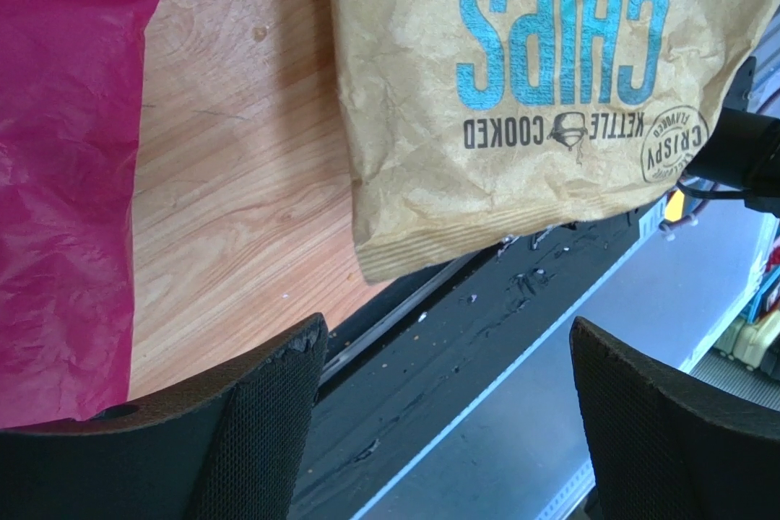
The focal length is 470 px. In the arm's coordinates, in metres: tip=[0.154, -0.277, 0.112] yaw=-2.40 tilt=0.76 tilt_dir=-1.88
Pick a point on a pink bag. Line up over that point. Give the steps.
Pink bag: at (62, 45)
Spot straight below the gripper: (304, 215)
Gap right in the image ≈ -0.070 m
Gap up in the image ≈ 0.080 m
Image right, in the arm's axes = (cos(yaw), sin(yaw)) = (cos(-2.40), sin(-2.40)) = (-0.737, -0.675)
Image up, in the arm's axes = (-sin(yaw), cos(yaw)) = (0.675, -0.737)
Move = gap right · image right + gap up · image up = -0.070 · (-0.737, -0.675) + 0.080 · (0.675, -0.737) = (0.106, -0.012) m
Goal = tip + move = (0.154, -0.277) + (0.106, -0.012) = (0.260, -0.289) m
Length of the move = √(0.106² + (-0.012)²) = 0.107 m
Already lined up (within 0.02 m)? 0.107 ≥ 0.02, so no
